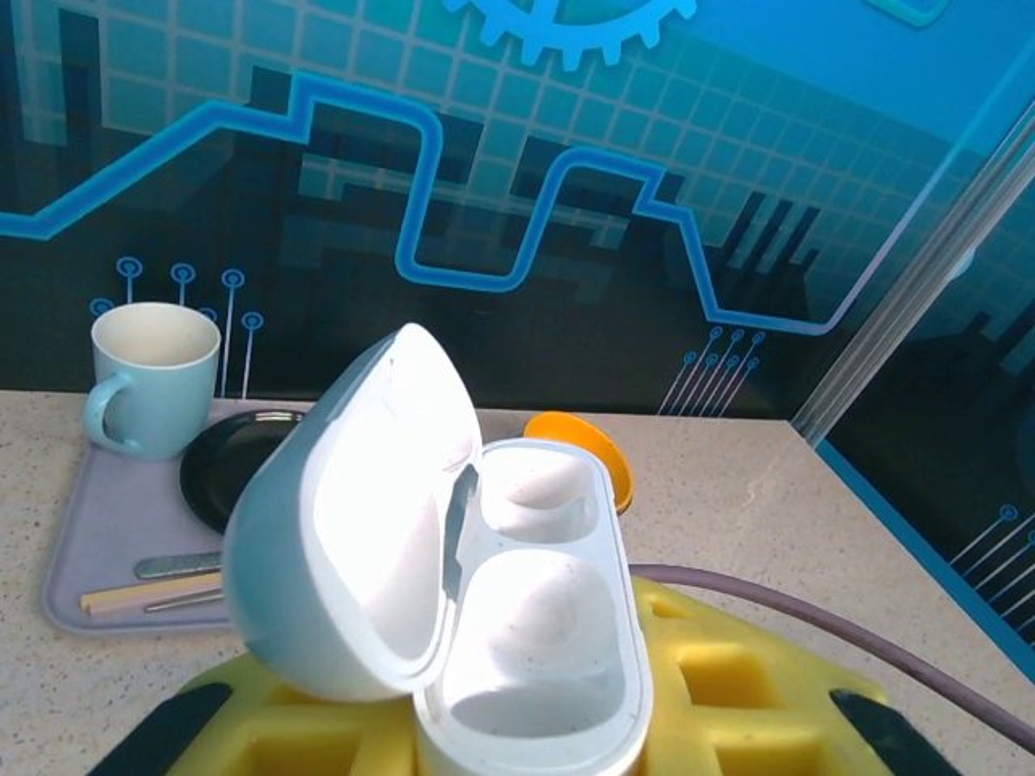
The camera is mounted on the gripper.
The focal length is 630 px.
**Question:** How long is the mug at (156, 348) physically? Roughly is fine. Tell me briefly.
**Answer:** It's 120 mm long.

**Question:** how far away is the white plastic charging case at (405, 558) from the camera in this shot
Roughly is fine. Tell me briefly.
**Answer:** About 62 mm from the camera.

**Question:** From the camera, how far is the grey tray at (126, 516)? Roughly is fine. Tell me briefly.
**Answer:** That's 445 mm.

